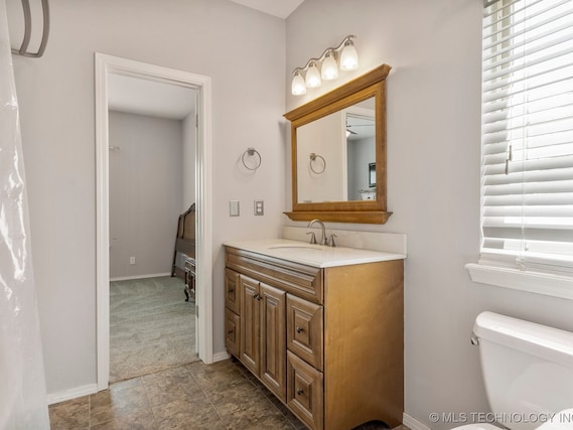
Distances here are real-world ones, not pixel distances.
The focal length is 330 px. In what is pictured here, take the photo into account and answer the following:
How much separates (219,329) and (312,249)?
1002 millimetres

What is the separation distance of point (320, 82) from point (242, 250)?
1.27 m

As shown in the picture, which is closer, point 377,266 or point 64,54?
point 377,266

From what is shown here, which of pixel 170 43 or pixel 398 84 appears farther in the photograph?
pixel 170 43

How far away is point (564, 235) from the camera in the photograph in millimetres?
1143

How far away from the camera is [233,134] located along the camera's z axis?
2.50 meters

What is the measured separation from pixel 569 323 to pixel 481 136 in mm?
756

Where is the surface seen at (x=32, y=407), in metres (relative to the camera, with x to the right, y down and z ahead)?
(-0.90, 0.68, 1.18)

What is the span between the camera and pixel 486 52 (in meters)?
1.36

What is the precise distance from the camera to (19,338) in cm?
114

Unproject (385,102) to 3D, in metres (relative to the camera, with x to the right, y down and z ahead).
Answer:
(0.54, -0.62, 1.79)

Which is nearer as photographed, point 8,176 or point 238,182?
point 8,176

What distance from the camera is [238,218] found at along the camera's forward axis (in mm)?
2532

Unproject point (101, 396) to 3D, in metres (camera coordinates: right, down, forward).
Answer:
(-1.11, 1.09, 1.99)

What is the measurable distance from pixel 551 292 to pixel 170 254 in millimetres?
5007

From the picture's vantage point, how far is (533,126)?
1.23 m

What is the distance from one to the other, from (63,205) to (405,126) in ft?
6.53

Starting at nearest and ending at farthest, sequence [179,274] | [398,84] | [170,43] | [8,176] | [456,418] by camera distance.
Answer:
[8,176], [456,418], [398,84], [170,43], [179,274]

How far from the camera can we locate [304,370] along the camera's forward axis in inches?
62.2

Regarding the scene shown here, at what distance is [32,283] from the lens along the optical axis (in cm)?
130

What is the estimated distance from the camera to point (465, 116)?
1.42 meters

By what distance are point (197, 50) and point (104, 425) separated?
2381 mm

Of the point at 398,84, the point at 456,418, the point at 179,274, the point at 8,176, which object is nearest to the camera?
the point at 8,176
